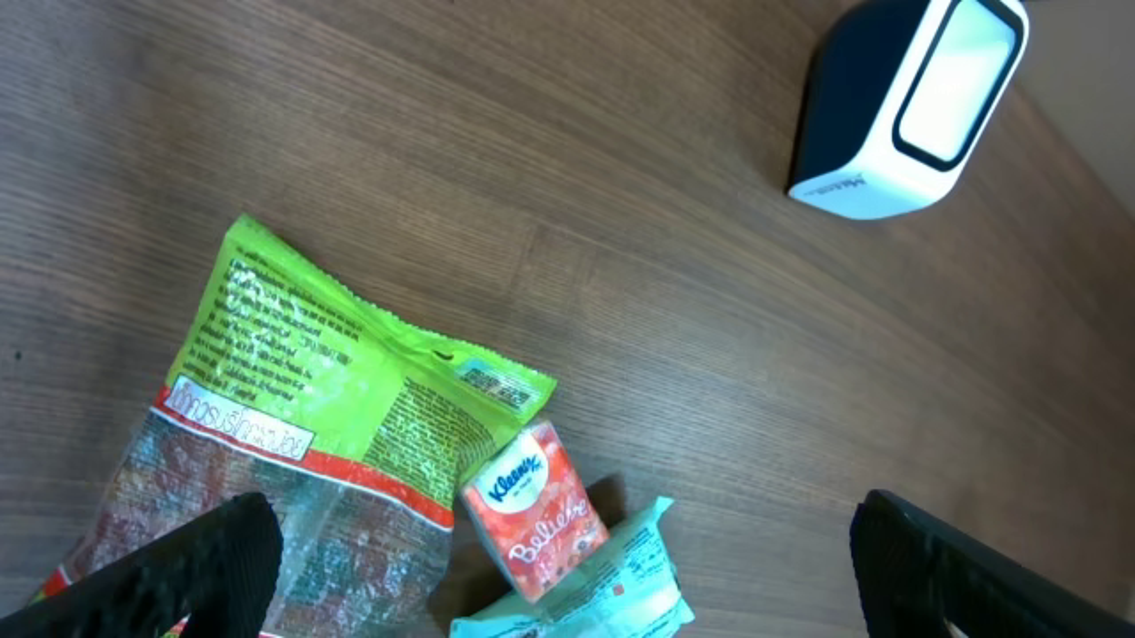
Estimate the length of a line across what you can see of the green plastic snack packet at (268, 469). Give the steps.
Actual size ≈ 12.2 cm
Opposite edges: (151, 407), (445, 563)
Size in pixels = sqrt((445 - 151)^2 + (563 - 407)^2) = 333 px
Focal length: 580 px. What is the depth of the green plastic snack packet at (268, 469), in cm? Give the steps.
Distance = focal length * actual size / size in pixels = 580 * 12.2 / 333 = 21.2 cm
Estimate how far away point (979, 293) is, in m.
0.491
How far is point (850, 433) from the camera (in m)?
0.420
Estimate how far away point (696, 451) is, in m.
0.347
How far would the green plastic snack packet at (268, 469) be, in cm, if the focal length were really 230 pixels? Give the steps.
Distance = focal length * actual size / size in pixels = 230 * 12.2 / 333 = 8.4 cm
